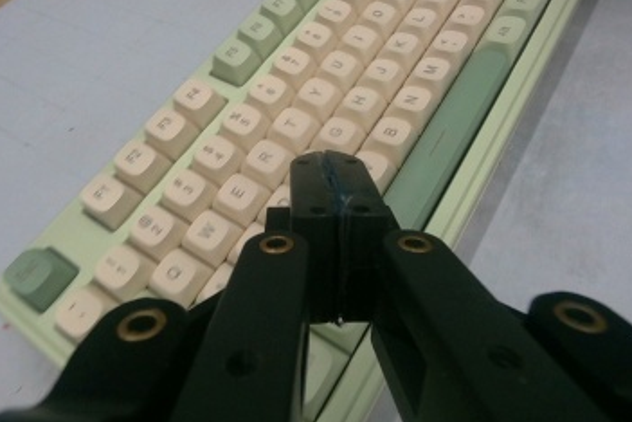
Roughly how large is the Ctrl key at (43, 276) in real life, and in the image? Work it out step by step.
Actual size ≈ 1.9 cm
Edge pixels: (21, 254), (59, 292)
Size in the image = √((59 − 21)² + (292 − 254)²) = 54 px
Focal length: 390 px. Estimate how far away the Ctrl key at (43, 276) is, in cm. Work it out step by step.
Distance from the camera = focal length × actual size ÷ size in the image = 390 × 1.9 ÷ 54 = 13.7 cm
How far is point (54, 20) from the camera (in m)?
0.292
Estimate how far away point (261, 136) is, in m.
0.164
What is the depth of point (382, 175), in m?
0.145
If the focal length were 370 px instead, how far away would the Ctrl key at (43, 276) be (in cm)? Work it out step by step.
Distance from the camera = focal length × actual size ÷ size in the image = 370 × 1.9 ÷ 54 = 13.0 cm
